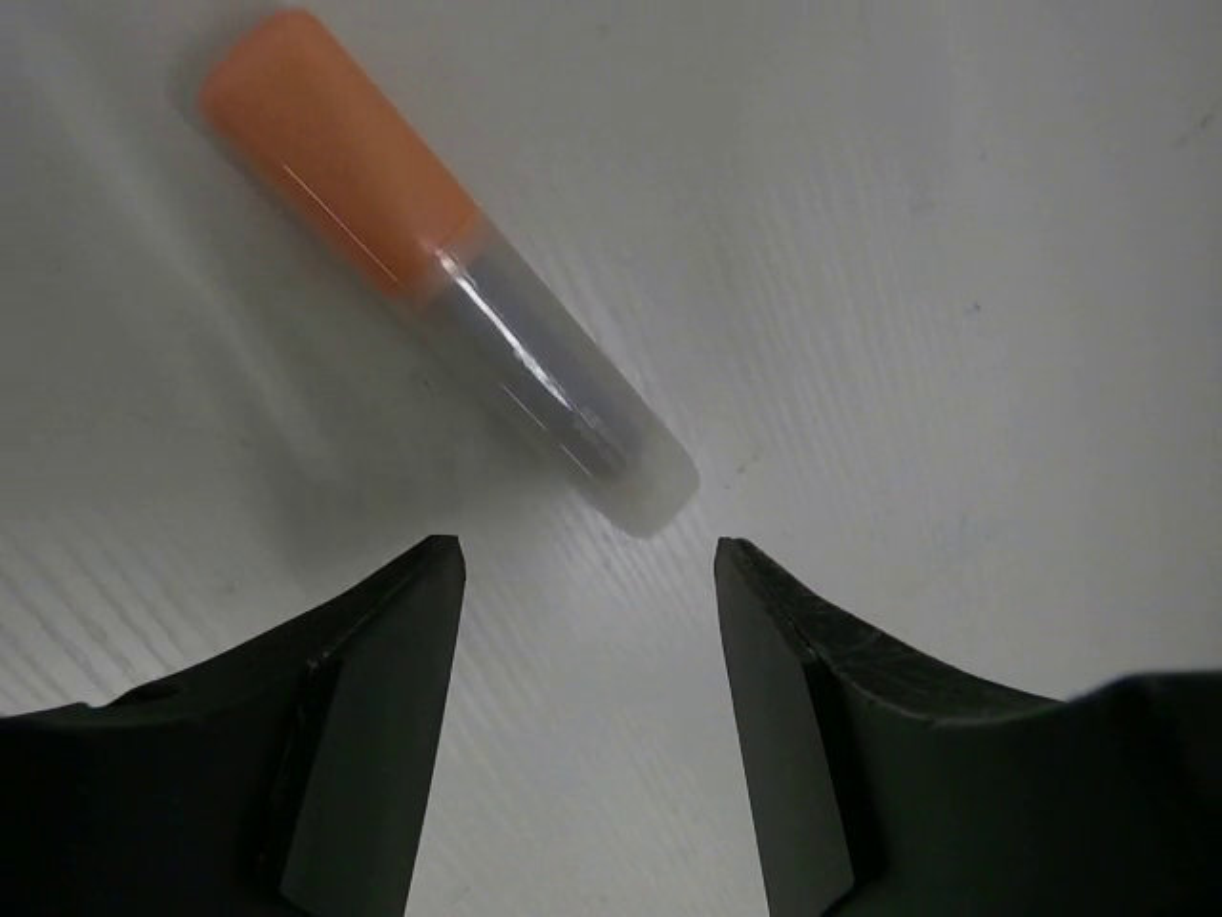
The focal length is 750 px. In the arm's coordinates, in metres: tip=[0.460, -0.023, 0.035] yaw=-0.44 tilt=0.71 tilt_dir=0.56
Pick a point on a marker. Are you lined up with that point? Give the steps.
Marker: pixel (430, 258)
Where the gripper would land if it went straight down: (552, 517)
Offset right in the picture ≈ -0.025 m
Offset up in the picture ≈ 0.057 m
Picture right, in the arm's axes = (cos(yaw), sin(yaw)) = (cos(-0.44), sin(-0.44)) = (0.905, -0.426)
Picture up, in the arm's axes = (-sin(yaw), cos(yaw)) = (0.426, 0.905)
Move = offset right × picture right + offset up × picture up = -0.025 × (0.905, -0.426) + 0.057 × (0.426, 0.905) = (0.002, 0.062) m
Goal = tip + move = (0.460, -0.023) + (0.002, 0.062) = (0.462, 0.039) m
Length of the move = √(0.002² + 0.062²) = 0.062 m
Lined up (within 0.02 m)? 0.062 ≥ 0.02, so no
